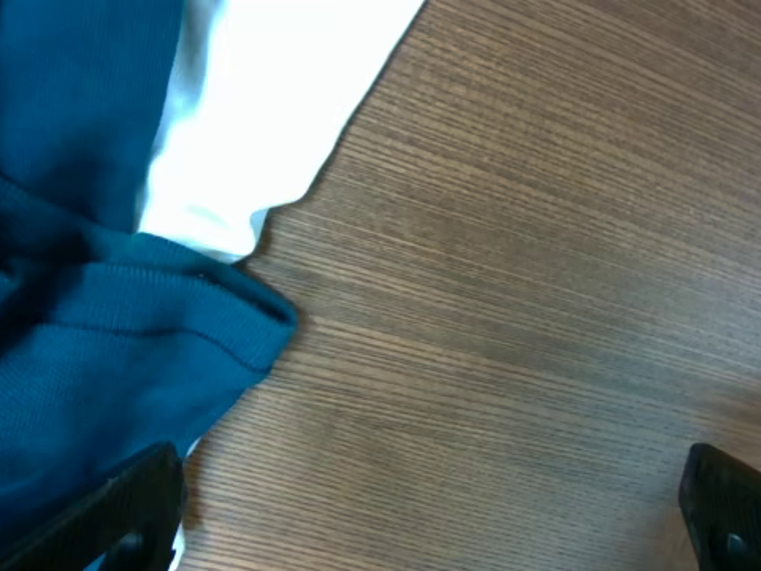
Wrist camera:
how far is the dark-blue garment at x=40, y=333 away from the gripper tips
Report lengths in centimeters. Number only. 11.5
